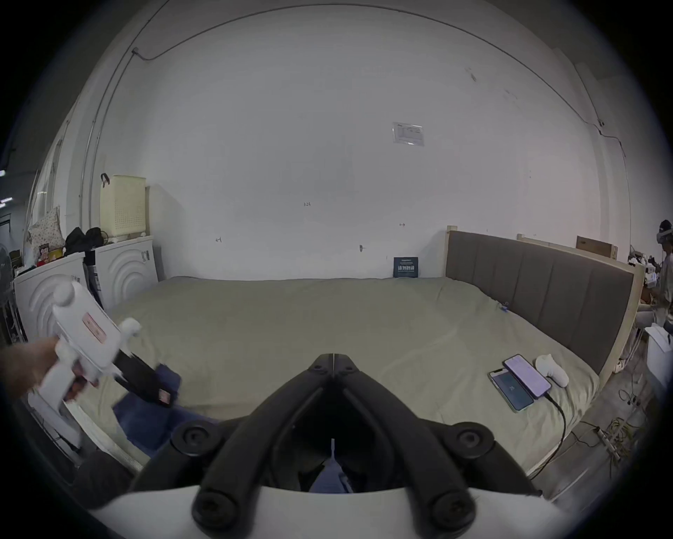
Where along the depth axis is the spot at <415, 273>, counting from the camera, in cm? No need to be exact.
130 centimetres

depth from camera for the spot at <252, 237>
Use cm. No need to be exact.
123 centimetres

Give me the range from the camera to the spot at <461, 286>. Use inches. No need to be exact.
36 inches

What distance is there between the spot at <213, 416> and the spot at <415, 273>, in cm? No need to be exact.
132 centimetres

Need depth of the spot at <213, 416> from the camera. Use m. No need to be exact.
0.27 metres

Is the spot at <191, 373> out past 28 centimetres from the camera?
yes

